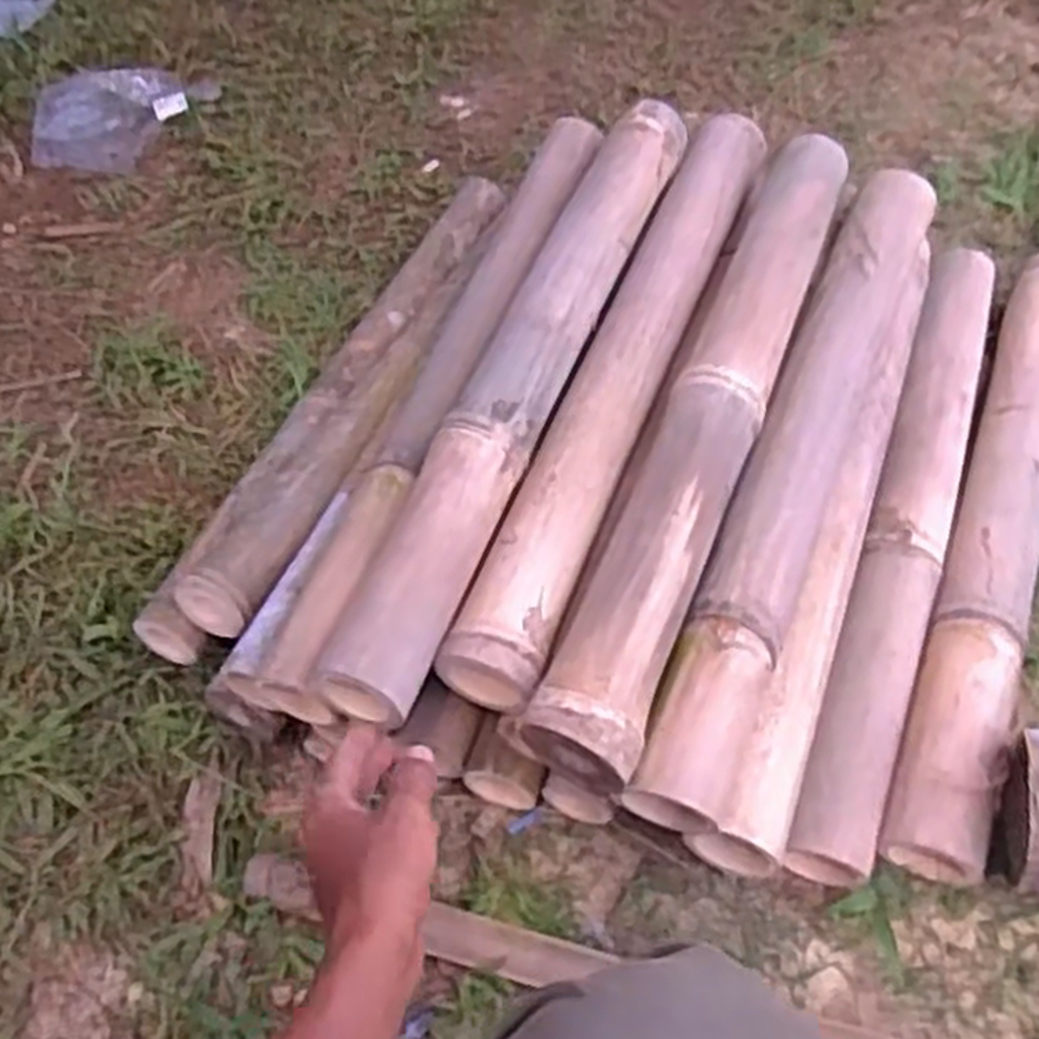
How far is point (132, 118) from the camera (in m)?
1.320
